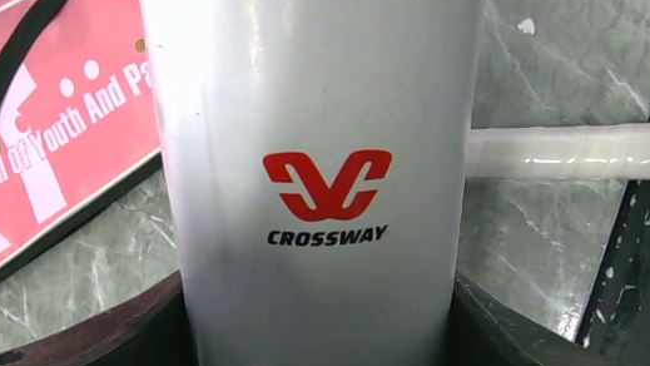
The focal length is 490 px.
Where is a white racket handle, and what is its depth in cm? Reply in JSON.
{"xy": [629, 151], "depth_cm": 22.9}
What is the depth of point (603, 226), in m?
0.26
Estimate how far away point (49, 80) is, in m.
0.32
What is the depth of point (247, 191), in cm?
7.9
